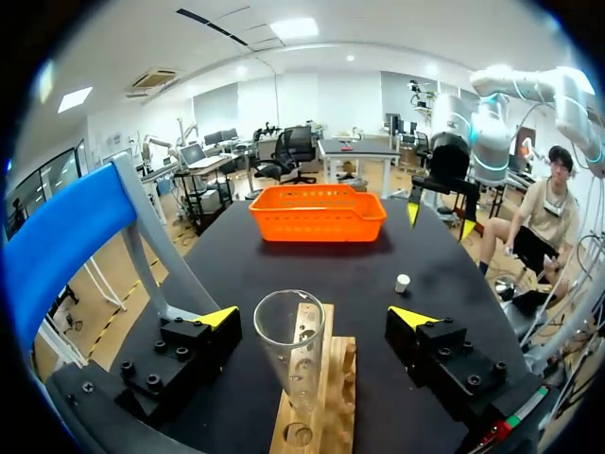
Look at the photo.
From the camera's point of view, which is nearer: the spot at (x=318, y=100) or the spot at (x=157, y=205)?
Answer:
The spot at (x=157, y=205).
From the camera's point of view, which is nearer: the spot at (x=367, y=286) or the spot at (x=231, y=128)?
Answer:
The spot at (x=367, y=286).
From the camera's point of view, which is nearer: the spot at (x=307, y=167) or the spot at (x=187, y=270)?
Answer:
The spot at (x=187, y=270).
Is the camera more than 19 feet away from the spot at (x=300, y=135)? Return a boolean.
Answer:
False
